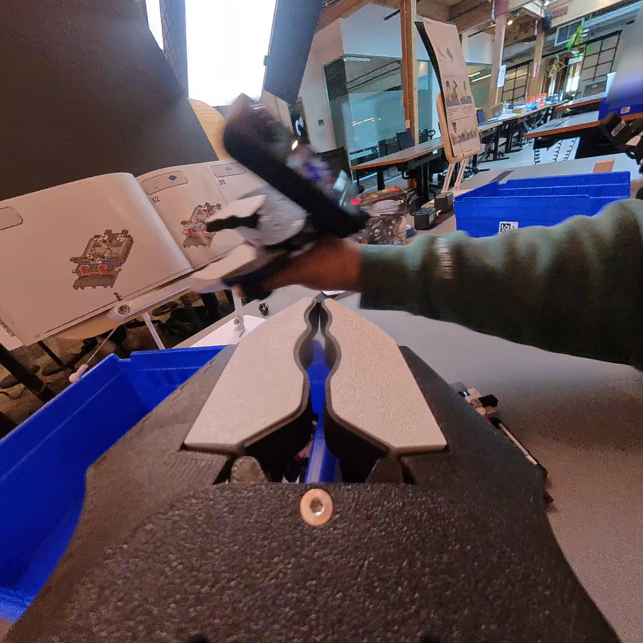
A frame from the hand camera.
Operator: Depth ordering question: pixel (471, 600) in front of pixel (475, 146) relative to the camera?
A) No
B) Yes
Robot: B
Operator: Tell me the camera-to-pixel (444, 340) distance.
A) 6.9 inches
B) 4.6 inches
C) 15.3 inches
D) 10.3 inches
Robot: C
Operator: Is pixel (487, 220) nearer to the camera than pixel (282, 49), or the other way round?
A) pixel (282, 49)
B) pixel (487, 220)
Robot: A
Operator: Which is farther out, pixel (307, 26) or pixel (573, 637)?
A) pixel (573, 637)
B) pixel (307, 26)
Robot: B
